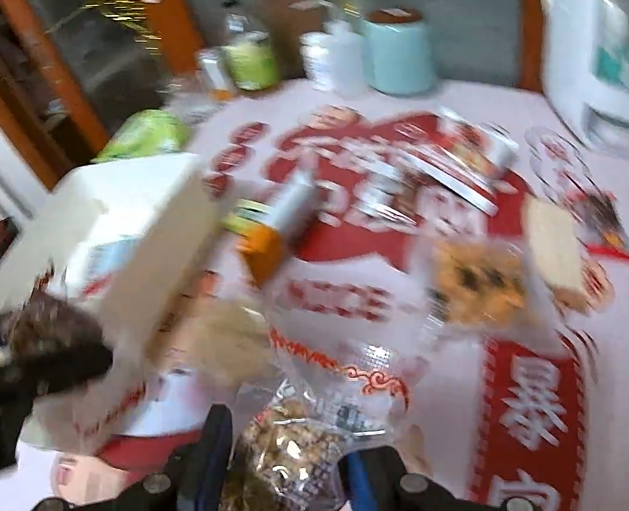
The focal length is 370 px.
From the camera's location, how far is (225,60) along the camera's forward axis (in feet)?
1.901

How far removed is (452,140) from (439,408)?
270 millimetres

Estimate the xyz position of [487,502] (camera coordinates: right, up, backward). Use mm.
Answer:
(123, -158, -183)

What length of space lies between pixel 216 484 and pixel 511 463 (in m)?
0.219

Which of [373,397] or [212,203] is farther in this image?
[212,203]

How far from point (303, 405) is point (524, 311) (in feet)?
0.671

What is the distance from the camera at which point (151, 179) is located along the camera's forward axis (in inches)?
15.79

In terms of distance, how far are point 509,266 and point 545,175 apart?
20.5cm

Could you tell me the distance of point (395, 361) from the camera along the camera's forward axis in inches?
10.41

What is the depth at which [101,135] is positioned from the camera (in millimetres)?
929

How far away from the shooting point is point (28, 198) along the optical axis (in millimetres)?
1189

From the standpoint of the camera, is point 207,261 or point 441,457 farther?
point 207,261

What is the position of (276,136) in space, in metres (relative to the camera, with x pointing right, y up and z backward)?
(-0.052, 0.176, -0.512)

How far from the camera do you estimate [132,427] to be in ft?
0.860

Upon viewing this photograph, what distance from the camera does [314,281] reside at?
329mm

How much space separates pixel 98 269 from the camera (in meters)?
0.354

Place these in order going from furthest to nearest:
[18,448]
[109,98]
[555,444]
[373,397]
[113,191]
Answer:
[109,98]
[113,191]
[18,448]
[555,444]
[373,397]
